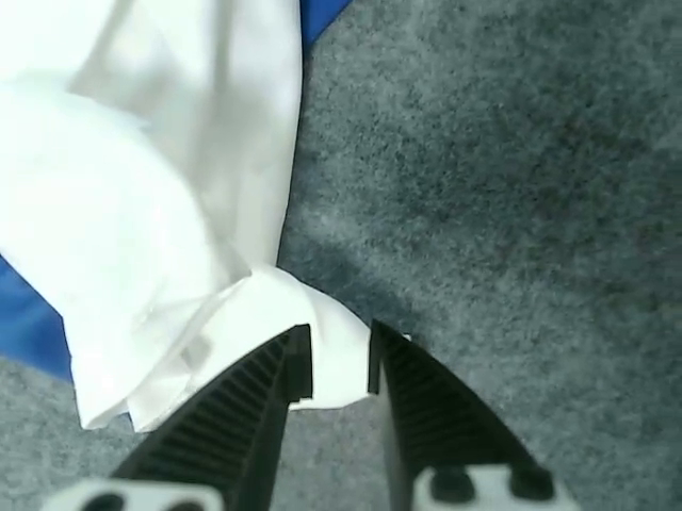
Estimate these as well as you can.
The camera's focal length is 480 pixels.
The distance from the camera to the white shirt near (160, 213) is 119 mm.
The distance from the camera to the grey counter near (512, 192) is 172 mm.
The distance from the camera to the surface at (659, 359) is 188 mm.
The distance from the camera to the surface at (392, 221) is 177 mm.
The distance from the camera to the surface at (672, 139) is 165 mm.
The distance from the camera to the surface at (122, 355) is 135 mm.
